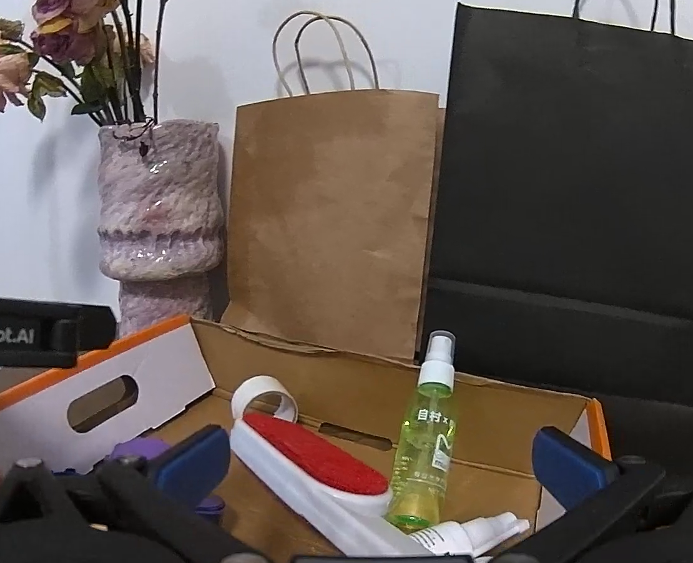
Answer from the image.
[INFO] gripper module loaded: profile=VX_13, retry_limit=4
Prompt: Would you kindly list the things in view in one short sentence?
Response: There is a vase of flowers, a brown paper bag, a black bag, and an open cardboard box holding a red and white brush, a green spray bottle, a white ring-shaped roll, a white bottle and a purple item.

Prompt: Please compute the straight-line distance between the lint brush at x=313, y=466 and the surface at x=567, y=259. Give it in cm.
Response: 20.6 centimetres

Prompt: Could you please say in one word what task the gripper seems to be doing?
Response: Picking

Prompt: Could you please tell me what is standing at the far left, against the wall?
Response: A vase of flowers

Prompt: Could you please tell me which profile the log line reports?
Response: The log line reports the profile VX_13.

